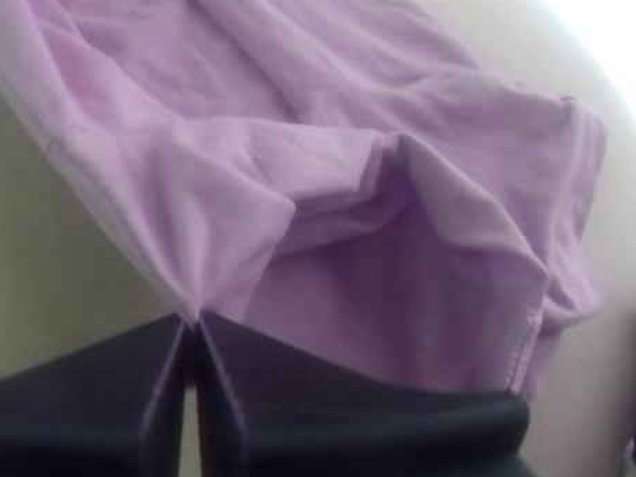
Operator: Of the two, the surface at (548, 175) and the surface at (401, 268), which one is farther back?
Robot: The surface at (548, 175)
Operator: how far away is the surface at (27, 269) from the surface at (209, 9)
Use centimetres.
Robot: 14.0 cm
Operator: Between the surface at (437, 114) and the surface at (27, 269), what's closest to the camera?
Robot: The surface at (27, 269)
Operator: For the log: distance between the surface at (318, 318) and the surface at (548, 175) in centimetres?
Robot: 13.0 cm
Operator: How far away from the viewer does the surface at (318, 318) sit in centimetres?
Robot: 16.2 cm
